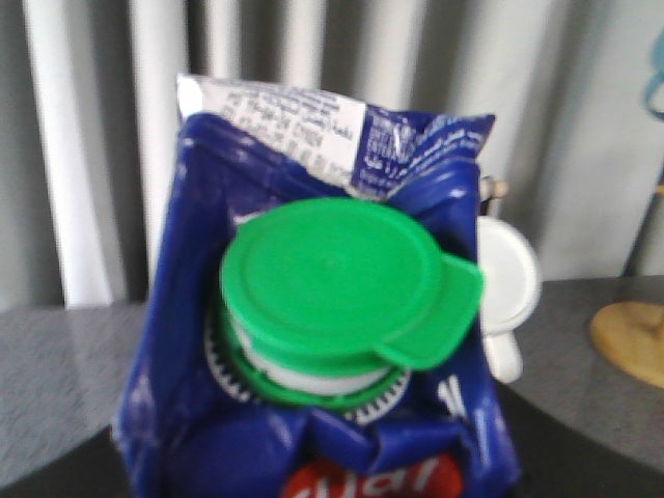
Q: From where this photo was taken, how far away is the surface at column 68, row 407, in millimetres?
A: 406 mm
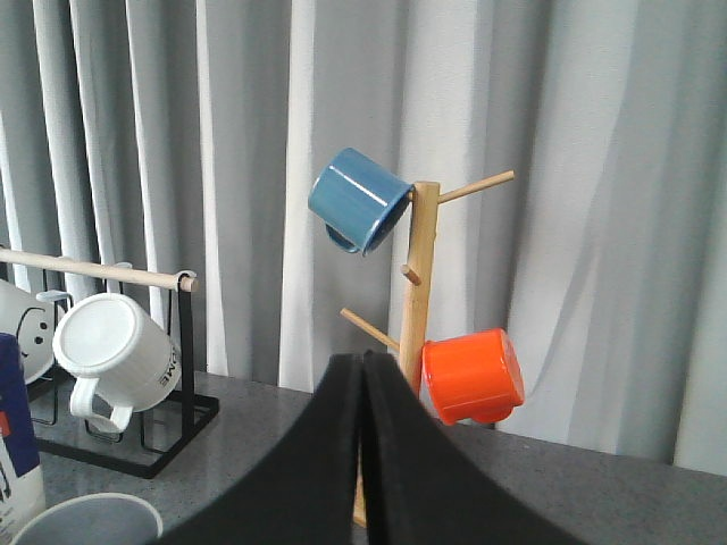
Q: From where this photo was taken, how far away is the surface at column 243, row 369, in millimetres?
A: 738 mm
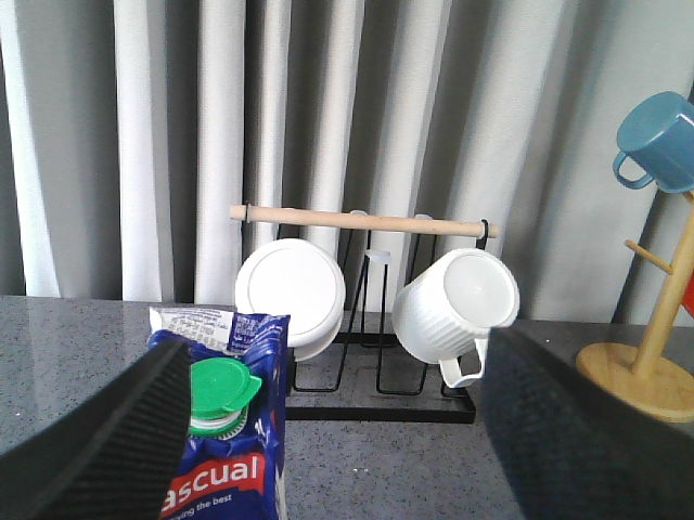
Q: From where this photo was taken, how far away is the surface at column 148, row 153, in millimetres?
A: 562 mm
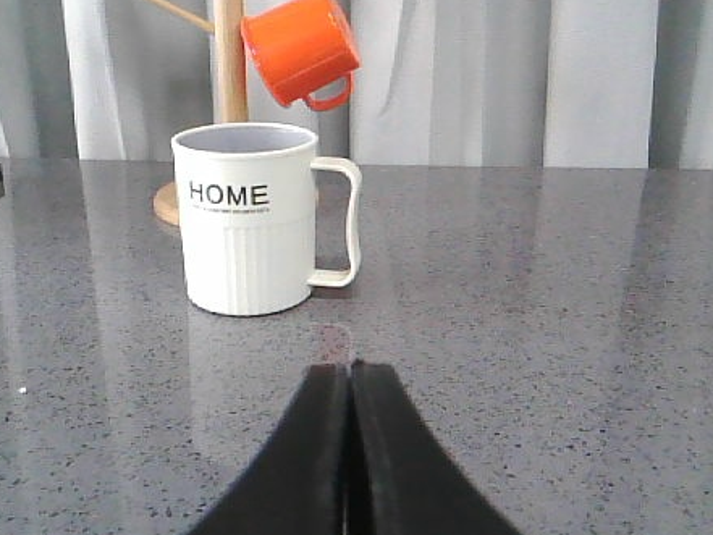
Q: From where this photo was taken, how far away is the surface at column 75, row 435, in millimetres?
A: 348 mm
